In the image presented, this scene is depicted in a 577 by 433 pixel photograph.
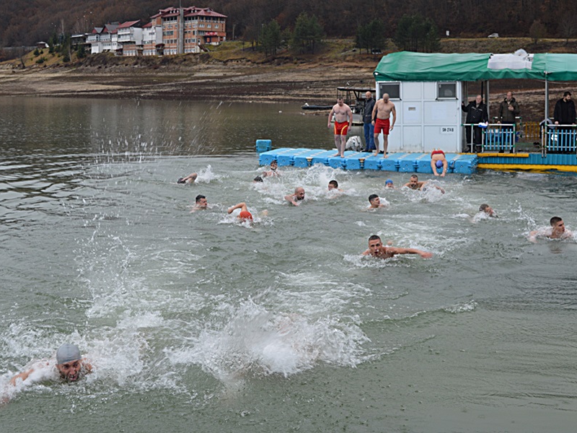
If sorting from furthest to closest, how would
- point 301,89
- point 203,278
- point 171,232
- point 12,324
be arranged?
point 301,89
point 171,232
point 203,278
point 12,324

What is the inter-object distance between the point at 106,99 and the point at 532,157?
5497 cm

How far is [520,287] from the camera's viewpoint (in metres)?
11.4

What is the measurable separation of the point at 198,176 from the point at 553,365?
46.6 feet

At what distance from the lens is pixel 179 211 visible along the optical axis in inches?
677

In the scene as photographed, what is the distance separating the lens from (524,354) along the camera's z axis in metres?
8.93

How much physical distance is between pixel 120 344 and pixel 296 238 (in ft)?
19.2

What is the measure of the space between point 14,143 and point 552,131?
76.5ft

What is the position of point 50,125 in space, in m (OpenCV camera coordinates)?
(-14.08, -5.35, 42.25)

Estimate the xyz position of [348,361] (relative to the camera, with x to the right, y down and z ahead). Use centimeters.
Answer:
(74, 178, 884)

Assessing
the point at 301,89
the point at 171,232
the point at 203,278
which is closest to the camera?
the point at 203,278

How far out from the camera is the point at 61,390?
26.8 feet

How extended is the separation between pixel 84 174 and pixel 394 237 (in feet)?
41.3

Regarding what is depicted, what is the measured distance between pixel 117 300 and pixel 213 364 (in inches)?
109

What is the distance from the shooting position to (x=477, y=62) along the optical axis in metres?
22.3

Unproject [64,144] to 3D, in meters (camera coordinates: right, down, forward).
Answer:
(-10.14, -3.25, 32.38)

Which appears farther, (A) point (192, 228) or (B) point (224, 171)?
(B) point (224, 171)

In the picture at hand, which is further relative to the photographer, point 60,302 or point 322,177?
point 322,177

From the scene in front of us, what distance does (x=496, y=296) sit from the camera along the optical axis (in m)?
11.0

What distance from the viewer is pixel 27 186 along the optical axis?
823 inches

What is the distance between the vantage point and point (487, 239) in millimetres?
14114

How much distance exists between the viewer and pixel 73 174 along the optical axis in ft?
76.3

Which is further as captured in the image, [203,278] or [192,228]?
[192,228]
